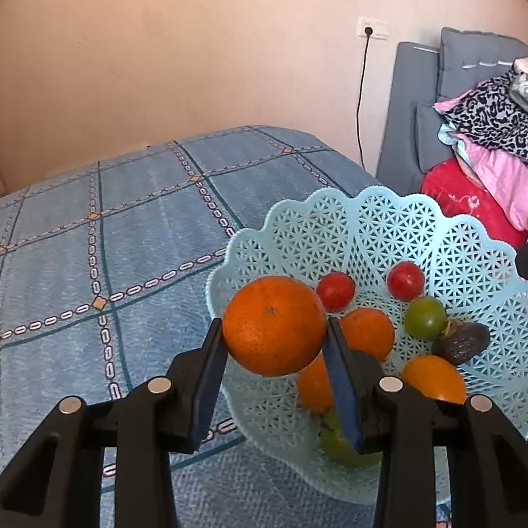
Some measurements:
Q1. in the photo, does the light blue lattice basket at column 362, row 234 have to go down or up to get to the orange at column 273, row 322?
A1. down

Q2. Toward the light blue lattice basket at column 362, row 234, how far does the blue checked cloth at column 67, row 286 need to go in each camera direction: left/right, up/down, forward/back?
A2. right: 24.8 centimeters, then up: 4.4 centimeters, then forward: 1.7 centimeters

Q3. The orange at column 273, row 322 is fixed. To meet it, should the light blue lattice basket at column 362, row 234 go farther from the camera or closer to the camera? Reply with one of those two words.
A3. closer

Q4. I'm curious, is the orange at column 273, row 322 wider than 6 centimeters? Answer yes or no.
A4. no

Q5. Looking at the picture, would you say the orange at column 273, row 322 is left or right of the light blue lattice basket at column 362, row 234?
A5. left

